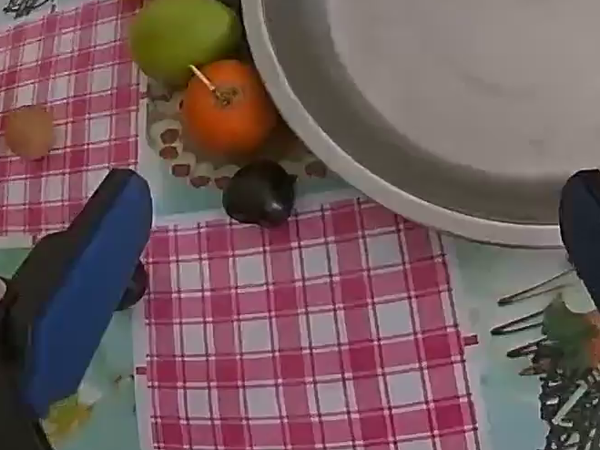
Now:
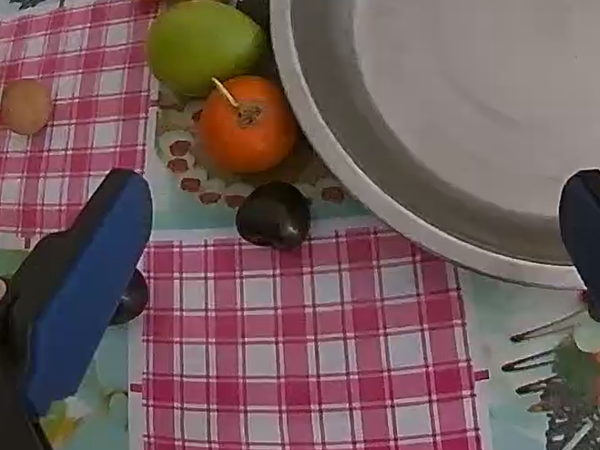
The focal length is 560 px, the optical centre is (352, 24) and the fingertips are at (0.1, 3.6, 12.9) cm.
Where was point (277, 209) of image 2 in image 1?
[261, 187]
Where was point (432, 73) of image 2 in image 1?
[408, 44]
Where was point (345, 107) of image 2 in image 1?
[320, 84]
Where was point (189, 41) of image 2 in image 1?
[167, 32]
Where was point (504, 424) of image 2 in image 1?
[497, 389]
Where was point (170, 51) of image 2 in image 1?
[150, 43]
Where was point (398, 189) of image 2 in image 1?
[375, 161]
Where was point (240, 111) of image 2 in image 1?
[217, 94]
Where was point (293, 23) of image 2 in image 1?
[264, 6]
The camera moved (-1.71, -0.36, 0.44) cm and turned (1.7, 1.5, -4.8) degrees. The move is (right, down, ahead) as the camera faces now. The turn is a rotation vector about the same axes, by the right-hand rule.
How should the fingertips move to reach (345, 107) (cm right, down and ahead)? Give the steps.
Same point in image 1: (320, 84)
Lens distortion: small
Corrected for the turn = (320, 84) rotated by (-1.7, -1.5, 4.8) degrees = (300, 97)
Parallax in x = 300 - 345 = -45 px
Pixels from centre = 300 - 352 = -52 px
Depth = (focal length * move right - pixels from centre * move ahead) / parallax = (560 * (-1.71) - (-52) * 0.44) / (-45) = (-957.6 - (-22.88)) / (-45) = -934.72 / (-45) = 20.8 cm
Right of the camera = (x - centre x) * depth / focal length = (345 - 352) * 20.8 / 560 = -0.3 cm
Down from the camera = (y - centre y) * depth / focal length = (107 - 24) * 20.8 / 560 = 3.1 cm
Offset = (right, down, depth) - fingertips = (-0.3, 3.1, 20.8) - (0.1, 3.6, 12.9) = (-0.4, -0.5, 7.9) cm
Between the fingers? no
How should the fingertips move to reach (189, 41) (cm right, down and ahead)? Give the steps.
Same point in image 1: (167, 32)
Lens distortion: too large to triangulate
Depth ~ 20.9 cm
Right of the camera ~ -6.3 cm
Down from the camera ~ 0.6 cm
Offset = (right, down, depth) - fingertips = (-6.3, 0.6, 20.9) - (0.1, 3.6, 12.9) = (-6.4, -3.0, 8.0) cm
Between the fingers? no
